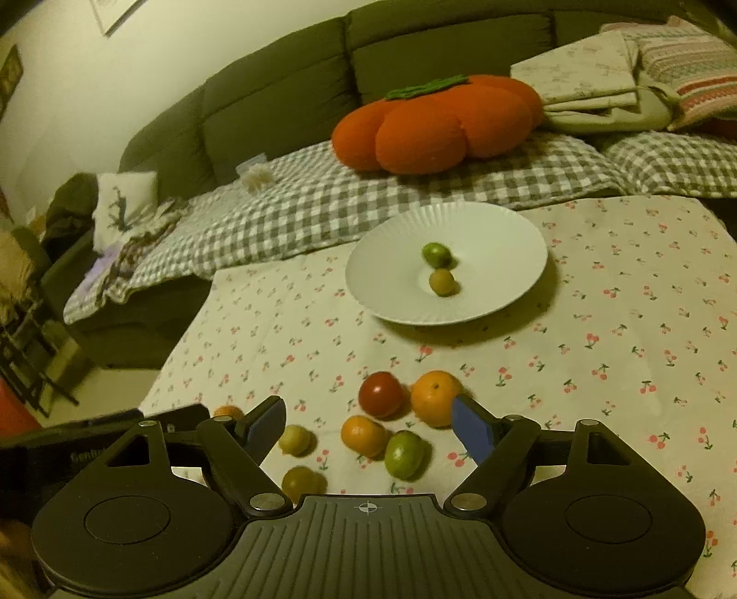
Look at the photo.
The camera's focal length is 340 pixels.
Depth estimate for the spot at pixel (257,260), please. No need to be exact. approx. 55 cm
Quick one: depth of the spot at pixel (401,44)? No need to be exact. approx. 72 cm
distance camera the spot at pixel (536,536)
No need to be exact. approx. 4 cm
